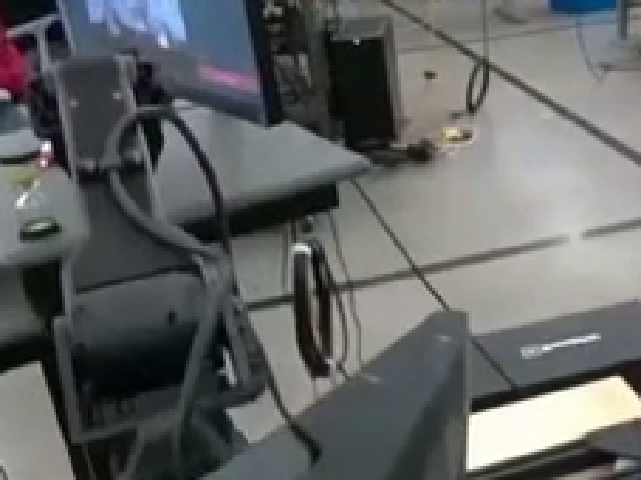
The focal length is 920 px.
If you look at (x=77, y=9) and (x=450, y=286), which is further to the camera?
(x=450, y=286)

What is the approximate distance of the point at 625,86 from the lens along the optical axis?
4.91 meters

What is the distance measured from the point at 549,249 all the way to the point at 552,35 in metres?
3.40

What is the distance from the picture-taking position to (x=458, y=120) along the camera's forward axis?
4790mm

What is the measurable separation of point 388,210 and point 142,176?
332.6 cm

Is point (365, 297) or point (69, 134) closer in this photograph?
point (69, 134)

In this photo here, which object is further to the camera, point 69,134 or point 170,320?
point 69,134

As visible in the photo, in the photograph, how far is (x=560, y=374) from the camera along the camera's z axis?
2.09 metres

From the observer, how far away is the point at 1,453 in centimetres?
260.8

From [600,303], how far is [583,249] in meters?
0.40

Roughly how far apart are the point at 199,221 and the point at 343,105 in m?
3.27

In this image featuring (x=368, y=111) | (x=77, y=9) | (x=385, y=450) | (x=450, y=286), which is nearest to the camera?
(x=385, y=450)

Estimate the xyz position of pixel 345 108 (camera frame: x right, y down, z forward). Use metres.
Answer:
(0.131, -0.618, 4.375)

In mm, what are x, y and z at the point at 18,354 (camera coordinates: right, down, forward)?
(-329, 127, 1133)

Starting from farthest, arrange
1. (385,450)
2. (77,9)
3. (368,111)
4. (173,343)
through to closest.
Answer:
1. (368,111)
2. (77,9)
3. (173,343)
4. (385,450)

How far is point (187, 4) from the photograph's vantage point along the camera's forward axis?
108.4 centimetres

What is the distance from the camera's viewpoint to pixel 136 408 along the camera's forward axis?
43.7 cm

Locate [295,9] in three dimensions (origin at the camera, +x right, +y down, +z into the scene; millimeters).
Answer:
(-102, -1038, 4209)

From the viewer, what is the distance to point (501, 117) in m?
4.78

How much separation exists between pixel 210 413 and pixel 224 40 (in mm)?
669

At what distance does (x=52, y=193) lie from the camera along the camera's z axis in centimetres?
125.8

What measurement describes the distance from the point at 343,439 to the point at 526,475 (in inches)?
29.76

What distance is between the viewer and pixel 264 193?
3.968 feet
